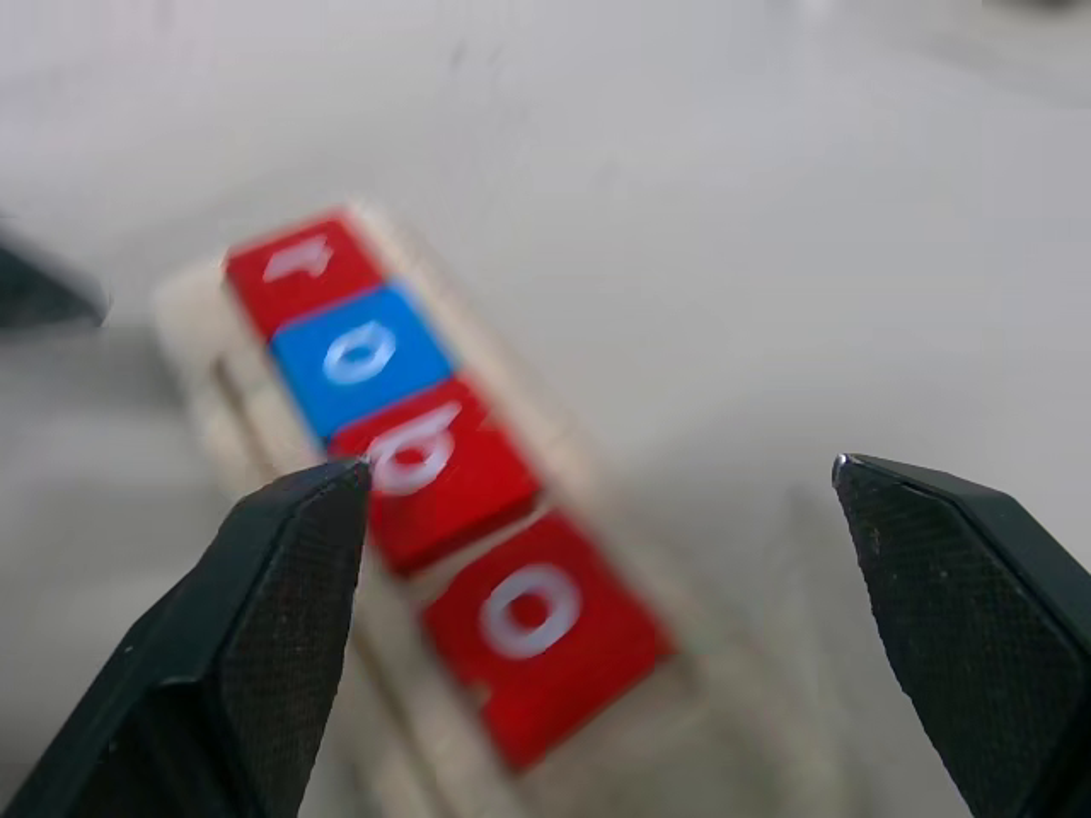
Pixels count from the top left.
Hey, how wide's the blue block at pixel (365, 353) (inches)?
Maybe 1.2 in.

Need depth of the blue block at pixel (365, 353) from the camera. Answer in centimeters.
Its depth is about 14.4 cm.

